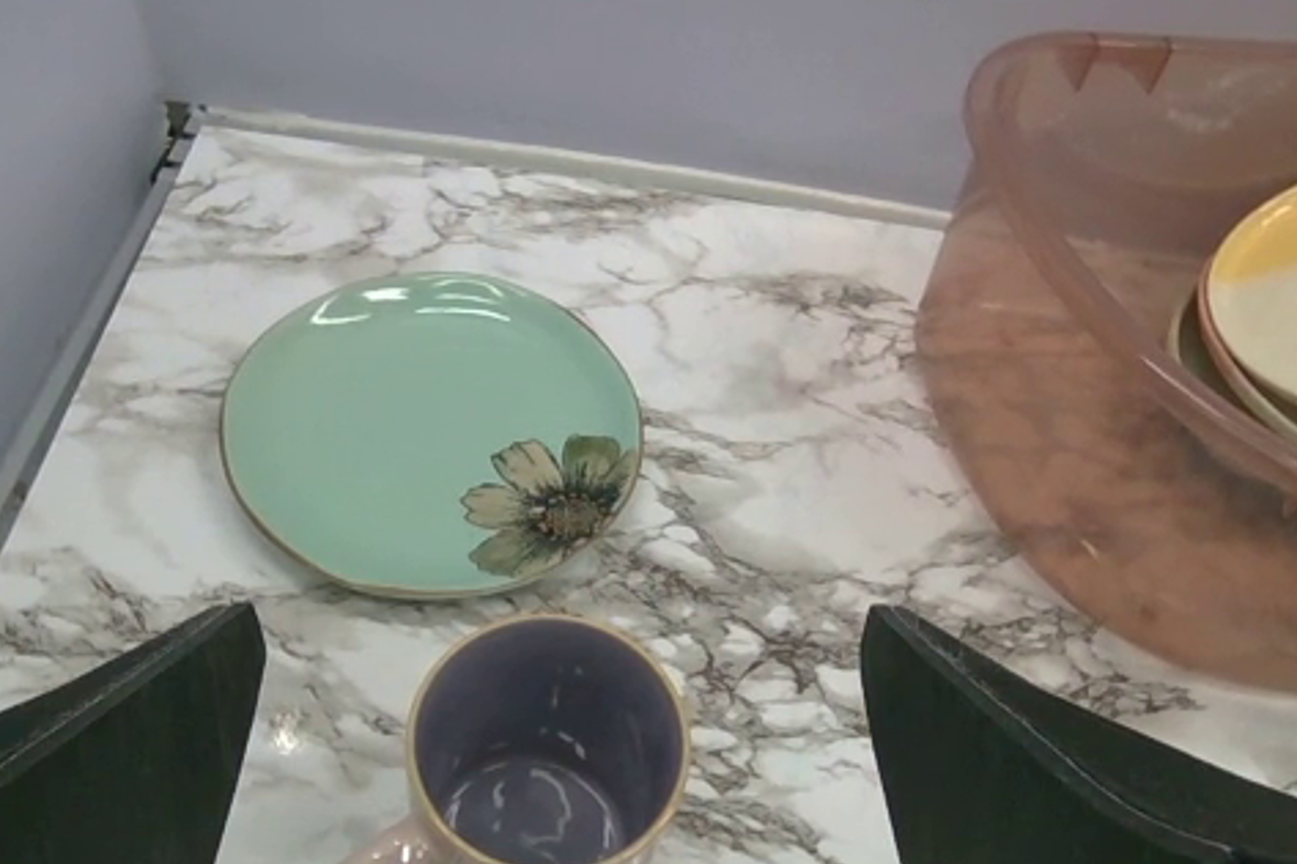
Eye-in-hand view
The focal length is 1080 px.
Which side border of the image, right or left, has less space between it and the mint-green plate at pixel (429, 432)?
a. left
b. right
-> a
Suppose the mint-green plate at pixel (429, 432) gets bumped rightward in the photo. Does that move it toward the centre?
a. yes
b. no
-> a
